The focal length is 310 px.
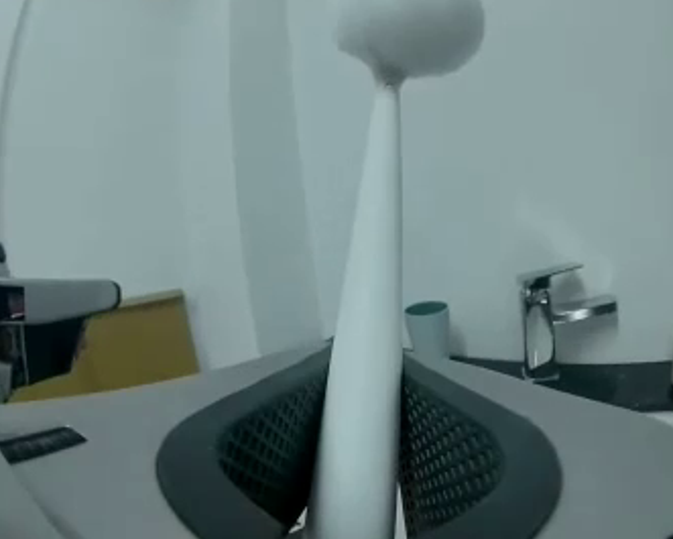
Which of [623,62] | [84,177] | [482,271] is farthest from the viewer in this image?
[84,177]

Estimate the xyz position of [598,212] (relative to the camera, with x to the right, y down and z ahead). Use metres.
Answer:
(0.433, -0.071, 0.401)

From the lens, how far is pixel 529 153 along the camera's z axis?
0.449 meters

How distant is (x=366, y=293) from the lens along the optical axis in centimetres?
10.9

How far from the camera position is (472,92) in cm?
47.9

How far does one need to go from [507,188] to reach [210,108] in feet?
2.462

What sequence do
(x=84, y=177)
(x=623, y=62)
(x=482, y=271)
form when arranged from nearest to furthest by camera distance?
(x=623, y=62) < (x=482, y=271) < (x=84, y=177)

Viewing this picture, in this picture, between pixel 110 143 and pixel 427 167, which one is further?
pixel 110 143

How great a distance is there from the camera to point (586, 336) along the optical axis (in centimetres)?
46.4

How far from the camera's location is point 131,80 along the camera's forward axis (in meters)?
0.757

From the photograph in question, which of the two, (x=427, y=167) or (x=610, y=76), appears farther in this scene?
(x=427, y=167)

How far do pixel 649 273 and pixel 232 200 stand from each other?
2.789 ft

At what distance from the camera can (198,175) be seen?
32.13 inches

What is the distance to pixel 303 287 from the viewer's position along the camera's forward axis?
0.854 metres

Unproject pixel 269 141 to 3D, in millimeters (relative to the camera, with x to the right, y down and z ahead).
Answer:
(-182, -326, 749)

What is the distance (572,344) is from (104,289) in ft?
2.212

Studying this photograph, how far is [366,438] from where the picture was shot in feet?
0.290

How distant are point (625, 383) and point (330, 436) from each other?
1.776ft

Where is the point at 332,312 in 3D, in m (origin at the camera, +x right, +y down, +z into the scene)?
(-0.012, 0.120, 0.880)

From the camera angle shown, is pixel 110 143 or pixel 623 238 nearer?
pixel 623 238

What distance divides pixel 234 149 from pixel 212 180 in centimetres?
12.6

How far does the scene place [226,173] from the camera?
27.95 inches

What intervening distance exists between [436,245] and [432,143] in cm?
21.3
